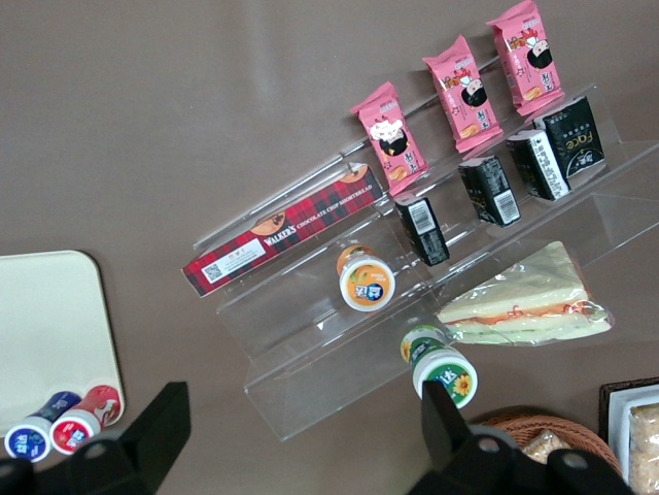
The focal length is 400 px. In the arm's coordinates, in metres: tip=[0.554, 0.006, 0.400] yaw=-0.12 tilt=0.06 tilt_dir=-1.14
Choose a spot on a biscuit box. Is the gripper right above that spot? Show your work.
Biscuit box: pixel (220, 265)
Going straight down, the gripper lands at: (319, 238)
Offset right in the picture ≈ -0.110 m
Offset up in the picture ≈ -0.015 m
Picture right, in the arm's axes = (cos(yaw), sin(yaw)) = (cos(-0.12), sin(-0.12)) = (0.993, -0.120)
Picture up, in the arm's axes = (-sin(yaw), cos(yaw)) = (0.120, 0.993)
Move = offset right × picture right + offset up × picture up = -0.110 × (0.993, -0.120) + (-0.015) × (0.120, 0.993) = (-0.111, -0.002) m
New position = tip + move = (0.554, 0.006) + (-0.111, -0.002) = (0.443, 0.004) m
Length of the move = √((-0.111)² + (-0.002)²) = 0.111 m
Lined up (within 0.02 m)? 0.111 ≥ 0.02, so no
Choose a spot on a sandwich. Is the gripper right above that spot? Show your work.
Sandwich: pixel (536, 301)
Going straight down, the gripper lands at: (319, 238)
Offset right in the picture ≈ 0.191 m
Offset up in the picture ≈ -0.030 m
Picture right, in the arm's axes = (cos(yaw), sin(yaw)) = (cos(-0.12), sin(-0.12)) = (0.993, -0.120)
Picture up, in the arm's axes = (-sin(yaw), cos(yaw)) = (0.120, 0.993)
Move = offset right × picture right + offset up × picture up = 0.191 × (0.993, -0.120) + (-0.030) × (0.120, 0.993) = (0.186, -0.053) m
New position = tip + move = (0.554, 0.006) + (0.186, -0.053) = (0.740, -0.047) m
Length of the move = √(0.186² + (-0.053)²) = 0.193 m
Lined up (within 0.02 m)? 0.193 ≥ 0.02, so no
